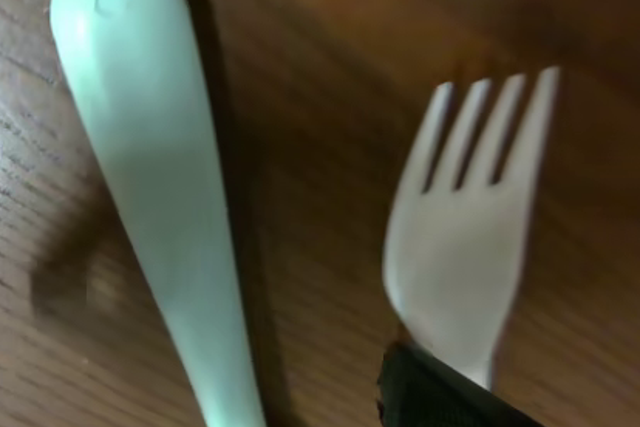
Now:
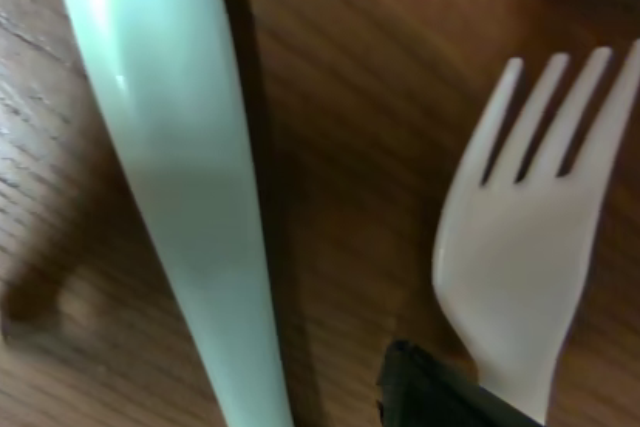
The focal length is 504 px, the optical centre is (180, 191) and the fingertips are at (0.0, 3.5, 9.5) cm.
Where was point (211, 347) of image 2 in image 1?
[187, 338]
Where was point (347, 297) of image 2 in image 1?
[307, 294]
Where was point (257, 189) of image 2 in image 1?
[225, 194]
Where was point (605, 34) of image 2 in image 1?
[520, 61]
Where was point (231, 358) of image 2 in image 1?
[203, 348]
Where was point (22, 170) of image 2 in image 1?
[13, 179]
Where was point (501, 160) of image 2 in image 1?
[439, 170]
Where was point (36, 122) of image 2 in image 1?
[26, 136]
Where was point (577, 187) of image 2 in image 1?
[506, 195]
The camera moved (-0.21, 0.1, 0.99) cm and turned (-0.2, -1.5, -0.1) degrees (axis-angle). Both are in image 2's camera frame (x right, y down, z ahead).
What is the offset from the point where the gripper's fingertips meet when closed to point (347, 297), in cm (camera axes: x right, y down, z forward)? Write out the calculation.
Match in image 1: (307, 294)
Lens distortion: small
With the camera's turn undone = (307, 294) rotated by (0.2, 1.5, 0.1) degrees = (321, 293)
Disparity in x = 321 - 347 = -26 px
Pixels from centre = 321 - 180 = 141 px
Depth = (focal length * move right - pixels from centre * move ahead) / disparity = (504 * (-0.21) - 141 * 0.99) / (-26) = (-105.84 - 139.59) / (-26) = -245.43 / (-26) = 9.4 cm
Right of the camera = (x - centre x) * depth / focal length = (347 - 180) * 9.4 / 504 = 3.1 cm
Down from the camera = (y - centre y) * depth / focal length = (297 - 191) * 9.4 / 504 = 2.0 cm
From the fingertips = (right, down, depth) - fingertips = (3.1, 2.0, 9.4) - (0.0, 3.5, 9.5) = (3.1, -1.5, -0.1) cm
Would the fingertips close on that exact spot? maybe
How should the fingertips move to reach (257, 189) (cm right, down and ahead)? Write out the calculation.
Match in image 1: (225, 194)
Lens distortion: small
With the camera's turn undone = (225, 194) rotated by (0.2, 1.5, 0.1) degrees = (238, 192)
Disparity in x = 238 - 257 = -19 px
Pixels from centre = 238 - 180 = 58 px
Depth = (focal length * move right - pixels from centre * move ahead) / disparity = (504 * (-0.21) - 58 * 0.99) / (-19) = (-105.84 - 57.42) / (-19) = -163.26 / (-19) = 8.6 cm
Right of the camera = (x - centre x) * depth / focal length = (257 - 180) * 8.6 / 504 = 1.3 cm
Down from the camera = (y - centre y) * depth / focal length = (189 - 191) * 8.6 / 504 = 0.0 cm
From the fingertips = (right, down, depth) - fingertips = (1.3, 0.0, 8.6) - (0.0, 3.5, 9.5) = (1.3, -3.5, -0.9) cm
Would the fingertips close on that exact spot? no
